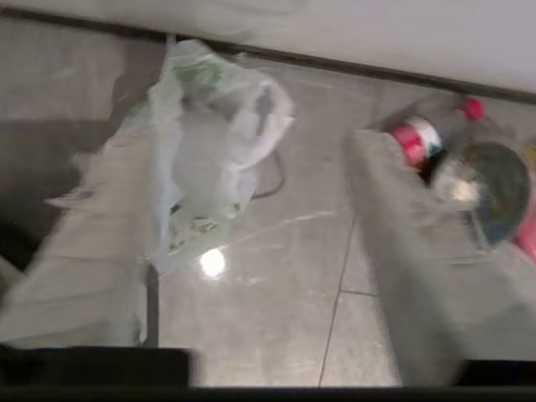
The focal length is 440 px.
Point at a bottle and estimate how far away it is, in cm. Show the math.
Location: (432, 127)
Opposite edges: (428, 111), (451, 141)
Span in pixels = √((451 − 428)² + (141 − 111)²) = 38 px
Physical span ≈ 5.9 cm
Distance from the camera = focal length × physical span / span in pixels = 440 × 5.9 / 38 = 68.3 cm
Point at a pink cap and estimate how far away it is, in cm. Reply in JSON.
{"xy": [474, 110], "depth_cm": 70.4}
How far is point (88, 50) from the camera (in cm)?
67.7
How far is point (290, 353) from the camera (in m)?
0.74
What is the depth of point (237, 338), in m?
0.72
